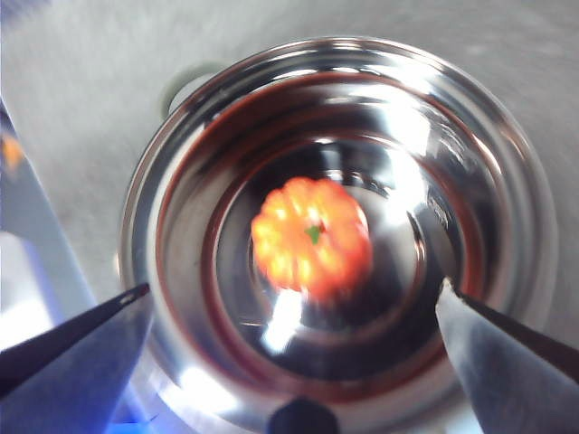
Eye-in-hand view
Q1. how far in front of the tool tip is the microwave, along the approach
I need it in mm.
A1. microwave not found

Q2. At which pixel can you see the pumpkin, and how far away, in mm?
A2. (312, 238), 266 millimeters

